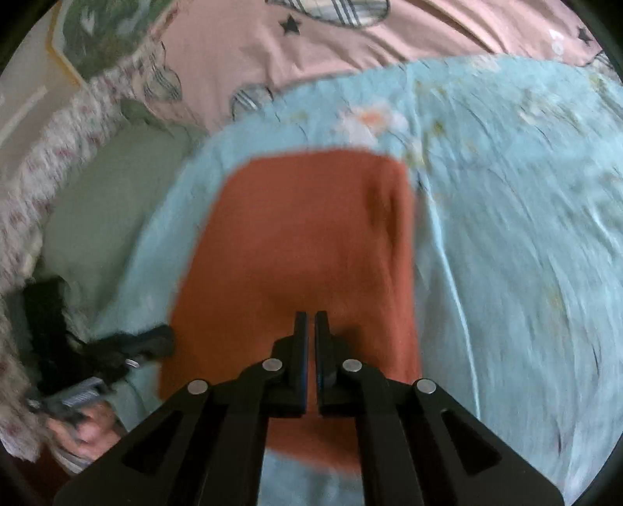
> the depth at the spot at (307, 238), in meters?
Estimated at 0.187 meters.
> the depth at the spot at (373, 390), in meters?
Estimated at 0.062 meters.
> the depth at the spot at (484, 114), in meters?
Estimated at 0.177 meters.
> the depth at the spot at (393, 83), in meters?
Estimated at 0.278 meters.
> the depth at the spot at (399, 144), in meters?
Estimated at 0.235 meters.
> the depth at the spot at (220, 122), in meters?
Estimated at 0.525 meters.
